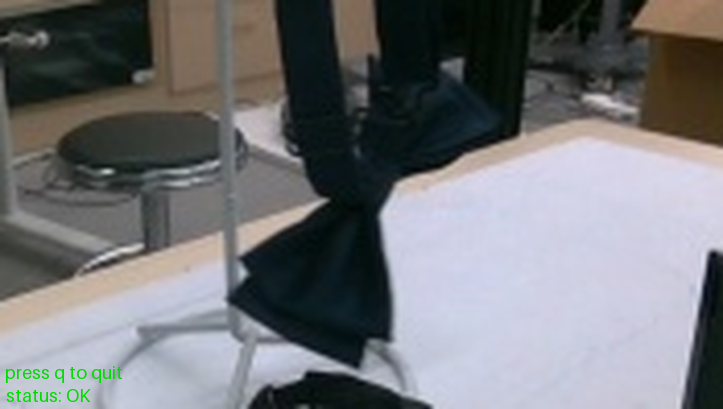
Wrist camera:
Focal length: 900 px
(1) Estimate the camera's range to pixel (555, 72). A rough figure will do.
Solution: 12 feet
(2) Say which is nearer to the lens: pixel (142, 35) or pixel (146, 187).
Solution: Pixel (146, 187)
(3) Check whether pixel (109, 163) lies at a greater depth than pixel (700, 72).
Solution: No
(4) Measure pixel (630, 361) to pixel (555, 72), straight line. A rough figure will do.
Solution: 11 feet
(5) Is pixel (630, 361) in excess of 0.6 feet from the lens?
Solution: Yes
